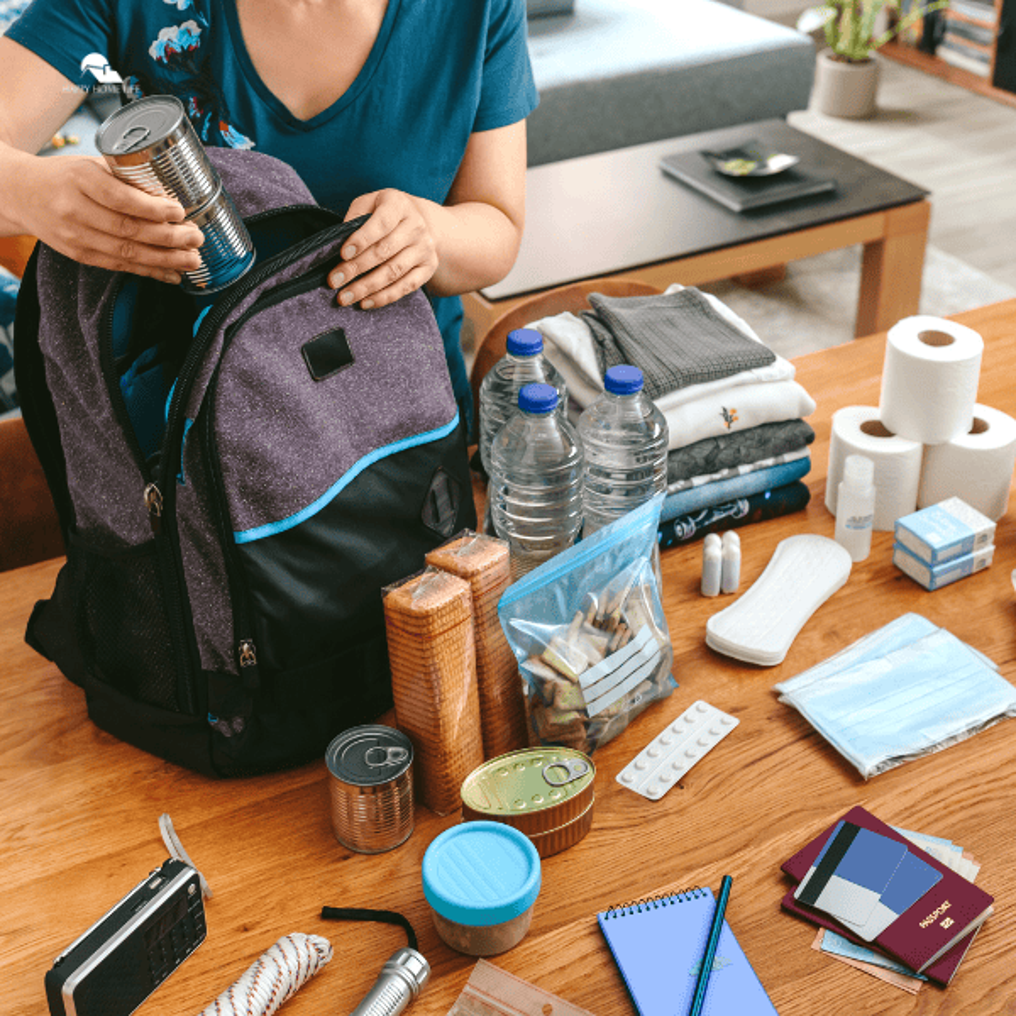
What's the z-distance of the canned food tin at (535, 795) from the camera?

1.24 metres.

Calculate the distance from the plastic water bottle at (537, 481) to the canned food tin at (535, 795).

0.29 metres.

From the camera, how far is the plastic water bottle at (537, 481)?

1.42 metres.

